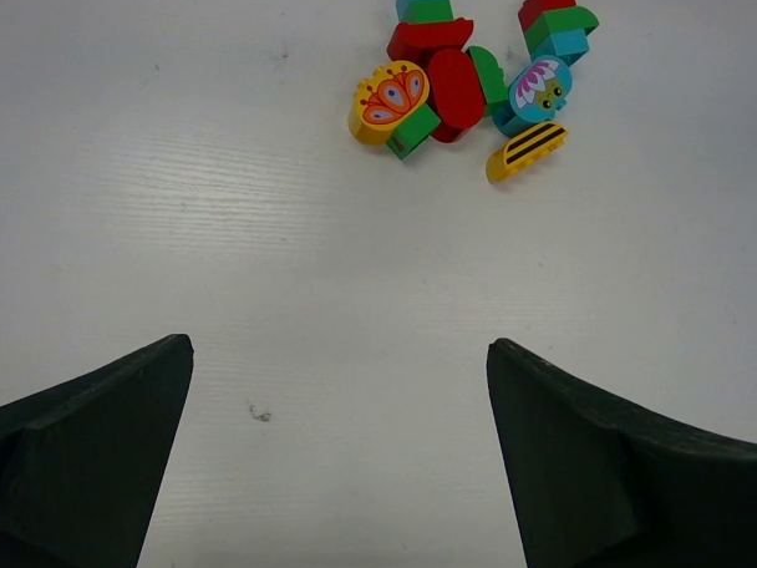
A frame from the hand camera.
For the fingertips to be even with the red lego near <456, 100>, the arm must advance 0.26m.
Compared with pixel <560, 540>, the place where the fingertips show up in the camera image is higher.
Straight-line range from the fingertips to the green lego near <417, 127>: 0.25m.
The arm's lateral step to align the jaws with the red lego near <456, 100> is 0.08m to the right.
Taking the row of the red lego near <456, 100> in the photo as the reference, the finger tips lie below it.
